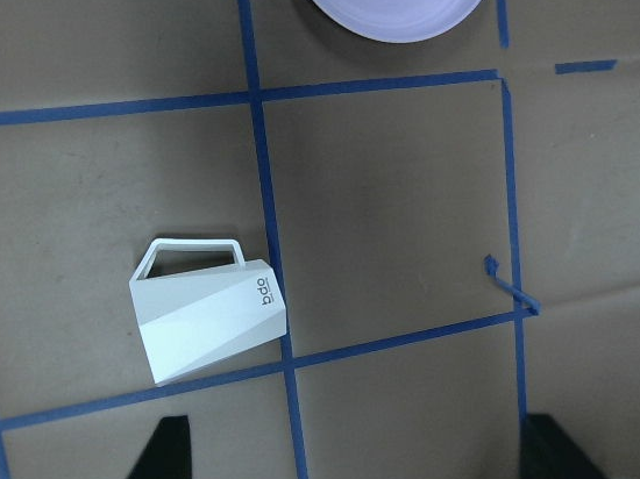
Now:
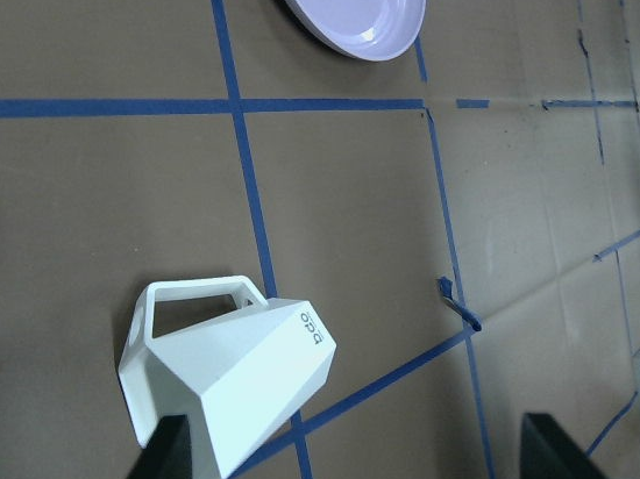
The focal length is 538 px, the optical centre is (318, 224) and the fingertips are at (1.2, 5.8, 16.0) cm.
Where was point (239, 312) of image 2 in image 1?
[218, 268]
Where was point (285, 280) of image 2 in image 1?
[290, 245]
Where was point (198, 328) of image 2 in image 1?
[174, 277]
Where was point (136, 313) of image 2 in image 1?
[143, 258]
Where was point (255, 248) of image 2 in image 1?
[262, 216]
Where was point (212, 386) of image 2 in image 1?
[152, 321]
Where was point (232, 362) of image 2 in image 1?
[176, 307]
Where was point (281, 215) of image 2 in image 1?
[292, 190]
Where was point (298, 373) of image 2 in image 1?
[236, 324]
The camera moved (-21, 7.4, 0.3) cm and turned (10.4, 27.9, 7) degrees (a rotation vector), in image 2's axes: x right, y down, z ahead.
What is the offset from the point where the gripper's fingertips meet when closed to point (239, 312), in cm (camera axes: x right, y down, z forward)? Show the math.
Same point in image 1: (218, 268)
Lens distortion: small
Corrected for the turn = (218, 268) rotated by (-10.4, -27.9, -7) degrees = (-105, 431)
Shift in x = -105 - 239 = -344 px
Pixels from centre = -105 - 318 = -423 px
Depth = (focal length * move right - pixels from centre * move ahead) / shift = (538 * (-21) - (-423) * 0.3) / (-344) = (-11298 - (-126.9)) / (-344) = -11171.1 / (-344) = 32.5 cm
Right of the camera = (x - centre x) * depth / focal length = (239 - 318) * 32.5 / 538 = -4.8 cm
Down from the camera = (y - centre y) * depth / focal length = (312 - 224) * 32.5 / 538 = 5.3 cm
From the fingertips = (right, down, depth) - fingertips = (-4.8, 5.3, 32.5) - (1.2, 5.8, 16.0) = (-6.0, -0.5, 16.5) cm
Between the fingers? no
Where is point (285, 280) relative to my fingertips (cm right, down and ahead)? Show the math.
Same point in image 1: (290, 245)
Lens distortion: small
Corrected for the turn = (290, 245) rotated by (-10.4, -27.9, -7) degrees = (2, 381)
Shift in x = 2 - 285 = -283 px
Pixels from centre = 2 - 318 = -316 px
Depth = (focal length * move right - pixels from centre * move ahead) / shift = (538 * (-21) - (-316) * 0.3) / (-283) = (-11298 - (-94.8)) / (-283) = -11203.2 / (-283) = 39.6 cm
Right of the camera = (x - centre x) * depth / focal length = (285 - 318) * 39.6 / 538 = -2.4 cm
Down from the camera = (y - centre y) * depth / focal length = (280 - 224) * 39.6 / 538 = 4.1 cm
From the fingertips = (right, down, depth) - fingertips = (-2.4, 4.1, 39.6) - (1.2, 5.8, 16.0) = (-3.6, -1.7, 23.6) cm
Between the fingers? no
